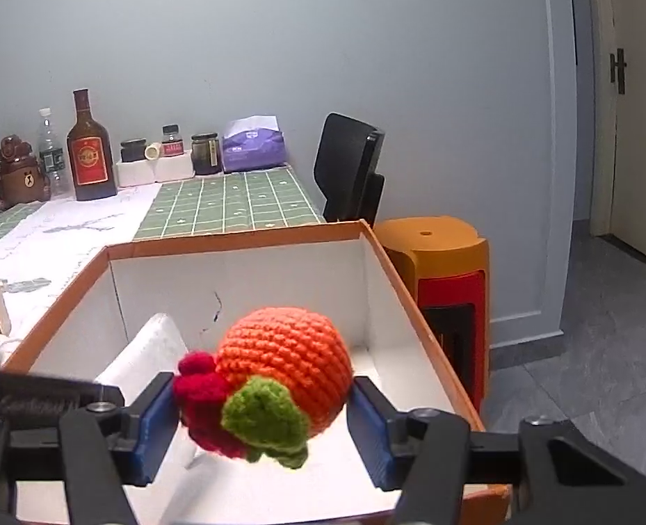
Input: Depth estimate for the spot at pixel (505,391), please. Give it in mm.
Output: Roughly 1534 mm from the viewpoint.
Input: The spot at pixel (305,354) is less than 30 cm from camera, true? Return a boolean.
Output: True
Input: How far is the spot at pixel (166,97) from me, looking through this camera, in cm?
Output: Roughly 120.7 cm from the viewpoint.
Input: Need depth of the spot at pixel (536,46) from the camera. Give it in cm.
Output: About 131.8 cm from the camera.
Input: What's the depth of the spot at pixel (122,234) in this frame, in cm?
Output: Depth: 81.3 cm.
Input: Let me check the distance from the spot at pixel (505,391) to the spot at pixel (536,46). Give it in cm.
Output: Roughly 103.2 cm.
